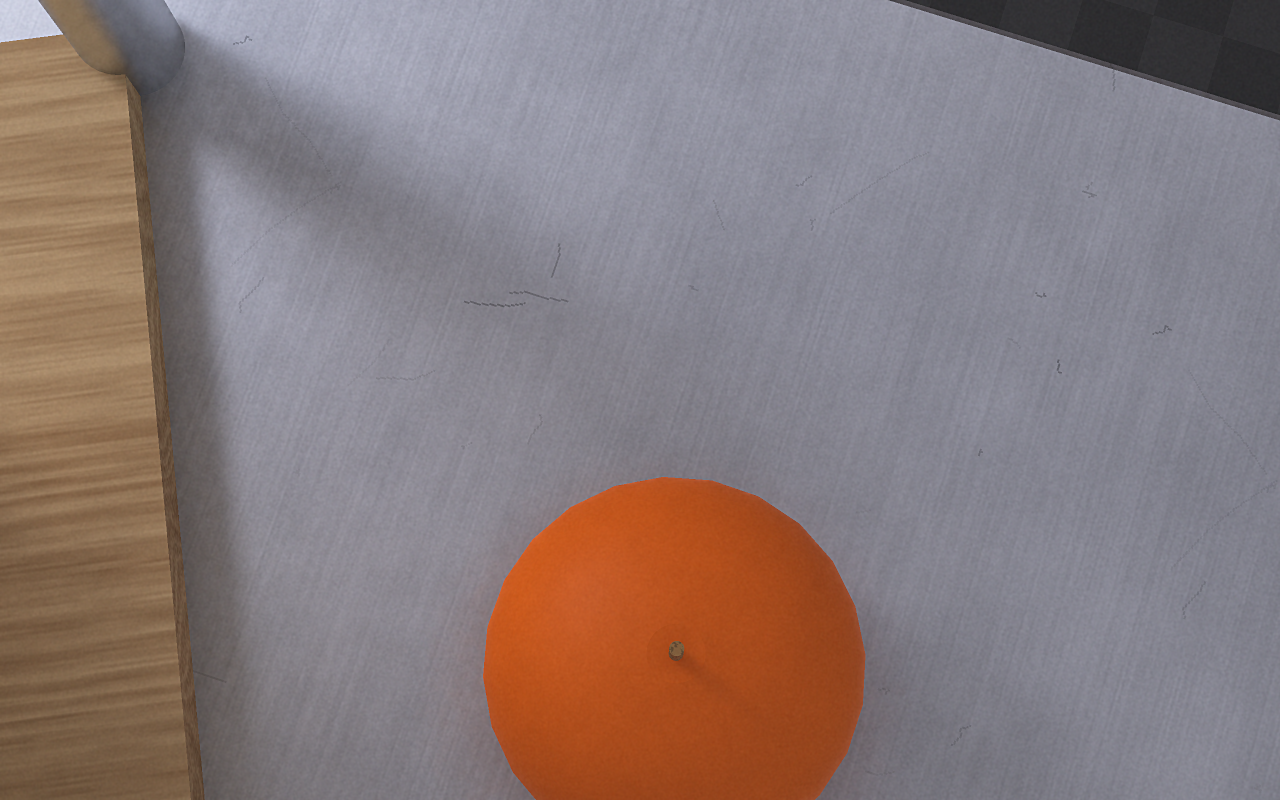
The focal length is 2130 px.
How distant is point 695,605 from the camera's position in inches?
14.28

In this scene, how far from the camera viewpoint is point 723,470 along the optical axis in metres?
0.43

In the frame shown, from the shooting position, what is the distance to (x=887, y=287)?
0.44 m

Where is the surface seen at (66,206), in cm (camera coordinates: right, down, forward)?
(-11.6, -3.9, 43.0)

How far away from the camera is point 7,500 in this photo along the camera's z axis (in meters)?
0.42

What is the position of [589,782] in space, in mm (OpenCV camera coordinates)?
(-9, 66, 366)

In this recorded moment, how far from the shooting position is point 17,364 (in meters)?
0.42

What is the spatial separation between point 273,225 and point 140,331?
3.7 centimetres

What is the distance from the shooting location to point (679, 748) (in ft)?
1.18

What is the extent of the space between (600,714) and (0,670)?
0.13m

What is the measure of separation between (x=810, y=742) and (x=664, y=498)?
0.163 ft

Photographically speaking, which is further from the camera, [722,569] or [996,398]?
[996,398]

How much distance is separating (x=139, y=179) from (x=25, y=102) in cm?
2.8

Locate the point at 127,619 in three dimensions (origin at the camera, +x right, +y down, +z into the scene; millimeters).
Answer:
(-99, 43, 413)

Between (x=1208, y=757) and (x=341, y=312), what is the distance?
0.20 meters

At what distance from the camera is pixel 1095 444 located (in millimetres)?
432

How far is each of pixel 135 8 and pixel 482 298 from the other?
3.51 inches

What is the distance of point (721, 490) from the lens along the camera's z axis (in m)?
0.38

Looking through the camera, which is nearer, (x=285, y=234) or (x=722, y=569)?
(x=722, y=569)

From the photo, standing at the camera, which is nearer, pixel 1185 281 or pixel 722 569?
pixel 722 569

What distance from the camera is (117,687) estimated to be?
0.41m
